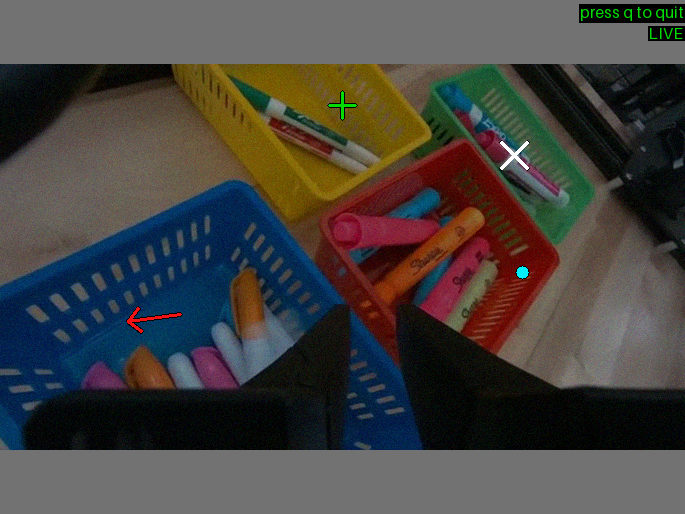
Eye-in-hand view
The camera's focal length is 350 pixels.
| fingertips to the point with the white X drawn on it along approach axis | 182 mm |
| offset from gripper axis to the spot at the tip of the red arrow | left by 114 mm, then down by 29 mm |
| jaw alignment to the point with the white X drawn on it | right by 120 mm, then up by 40 mm |
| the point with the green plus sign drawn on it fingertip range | 208 mm |
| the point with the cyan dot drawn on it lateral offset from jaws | right by 119 mm |
